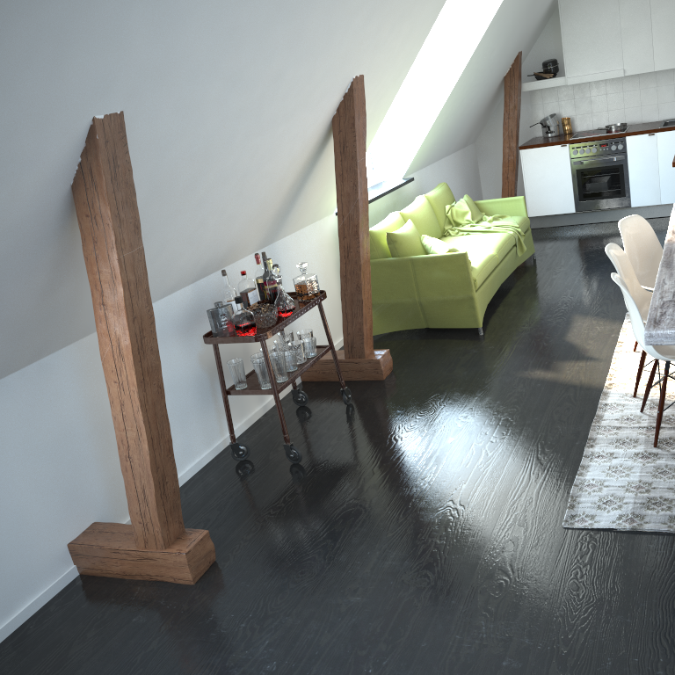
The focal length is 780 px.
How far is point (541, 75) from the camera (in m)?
8.513
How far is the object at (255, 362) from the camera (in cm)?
417.8
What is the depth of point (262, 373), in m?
4.046
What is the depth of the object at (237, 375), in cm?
415.0
